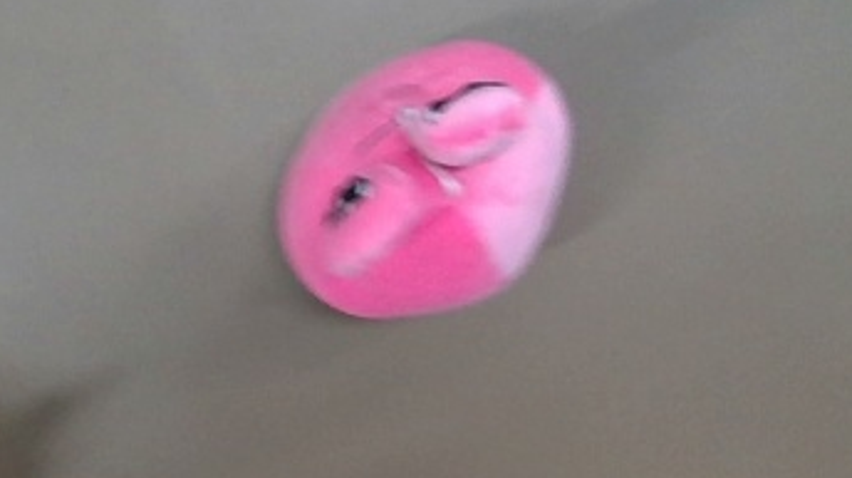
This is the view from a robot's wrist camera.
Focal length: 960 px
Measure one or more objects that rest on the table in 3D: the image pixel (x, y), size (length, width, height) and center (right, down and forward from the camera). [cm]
- pink plush toy: [434, 179], [18.9, 15.8, 10.0], [-0.2, -3.1, 61.0] cm

